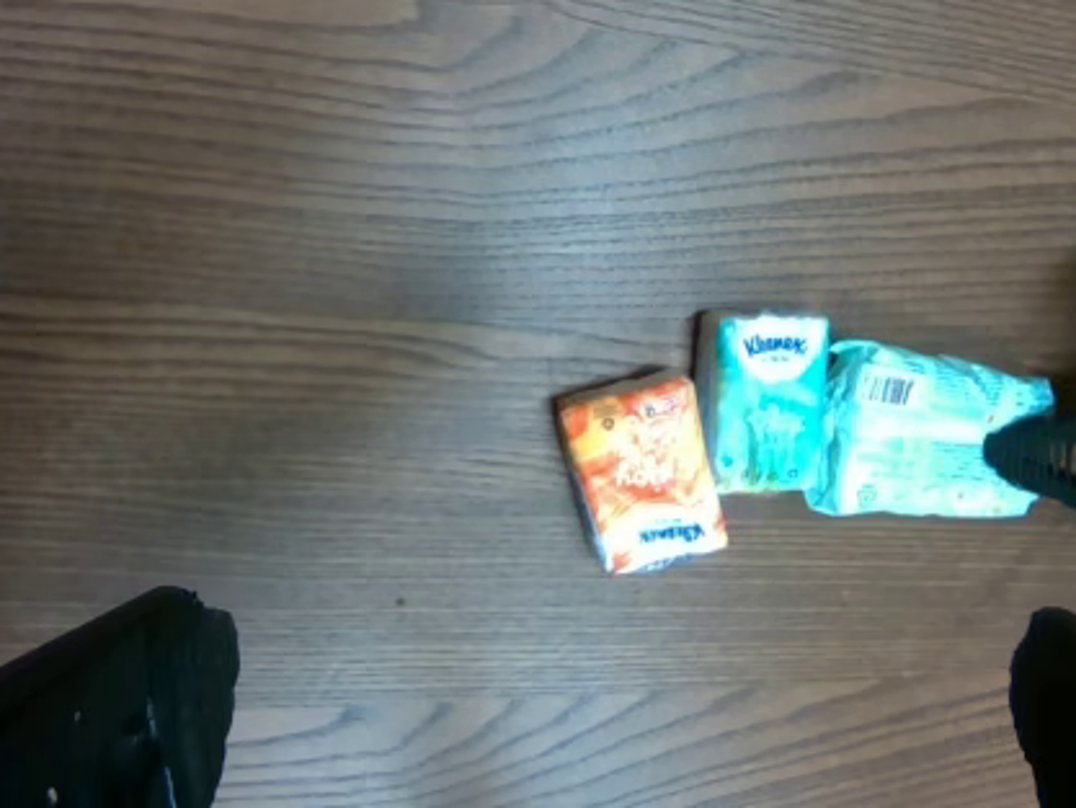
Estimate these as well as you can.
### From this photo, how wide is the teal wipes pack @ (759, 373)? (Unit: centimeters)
Around 5.1 centimeters, I'd say.

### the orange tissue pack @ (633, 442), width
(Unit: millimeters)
That'd be about 52 millimeters.

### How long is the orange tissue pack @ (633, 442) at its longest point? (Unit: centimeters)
It measures roughly 7.6 centimeters.

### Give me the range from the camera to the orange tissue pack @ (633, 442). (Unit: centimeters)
About 32.7 centimeters.

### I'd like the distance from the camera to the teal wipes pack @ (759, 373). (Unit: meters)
Roughly 0.337 meters from the viewpoint.

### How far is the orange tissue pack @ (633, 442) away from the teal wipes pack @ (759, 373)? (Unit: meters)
Just about 0.058 meters.

